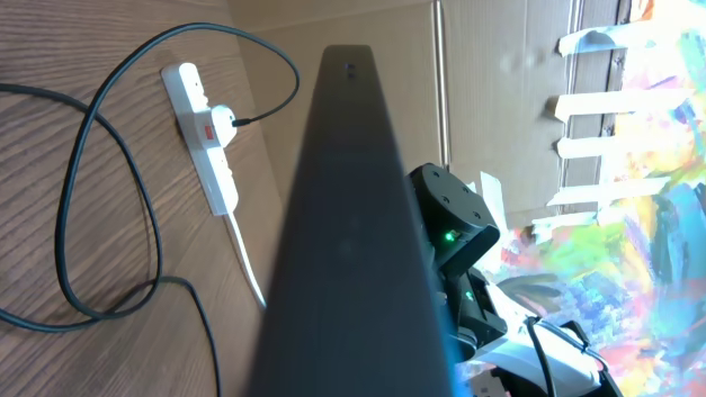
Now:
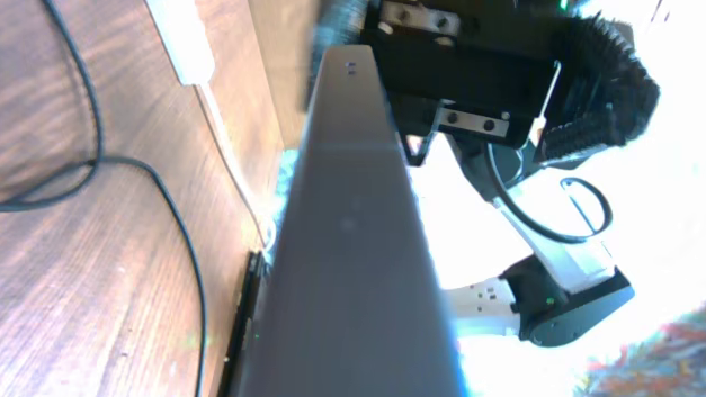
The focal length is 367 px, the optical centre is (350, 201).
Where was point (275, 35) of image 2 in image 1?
[286, 165]
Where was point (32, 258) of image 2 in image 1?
[111, 355]
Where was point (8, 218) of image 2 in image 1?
[101, 326]
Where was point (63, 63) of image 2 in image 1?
[142, 214]
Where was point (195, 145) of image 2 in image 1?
[221, 263]
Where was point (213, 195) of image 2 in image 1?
[234, 304]
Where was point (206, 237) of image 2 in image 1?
[228, 342]
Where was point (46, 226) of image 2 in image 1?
[121, 331]
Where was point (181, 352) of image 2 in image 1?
out of view
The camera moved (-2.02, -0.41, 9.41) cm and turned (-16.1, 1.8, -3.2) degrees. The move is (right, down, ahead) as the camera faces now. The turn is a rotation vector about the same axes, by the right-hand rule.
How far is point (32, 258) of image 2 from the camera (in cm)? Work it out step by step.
In image 1: (111, 355)
Lens distortion: small
Without the rotation = (111, 355) rotated by (16.1, -1.8, 3.2) degrees = (106, 233)
Parallax in x = 106 - 32 = 74 px
Pixels from centre = 106 - 350 = -244 px
Depth = (focal length * move right - pixels from centre * move ahead) / parallax = (367 * (-2.02) - (-244) * 9.41) / 74 = (-741.34 - (-2296.04)) / 74 = 1554.7 / 74 = 21.0 cm
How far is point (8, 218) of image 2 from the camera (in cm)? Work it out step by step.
In image 1: (101, 326)
Lens distortion: small
Without the rotation = (101, 326) rotated by (16.1, -1.8, 3.2) degrees = (93, 206)
Parallax in x = 93 - 8 = 85 px
Pixels from centre = 93 - 350 = -257 px
Depth = (focal length * move right - pixels from centre * move ahead) / parallax = (367 * (-2.02) - (-257) * 9.41) / 85 = (-741.34 - (-2418.37)) / 85 = 1677.03 / 85 = 19.7 cm
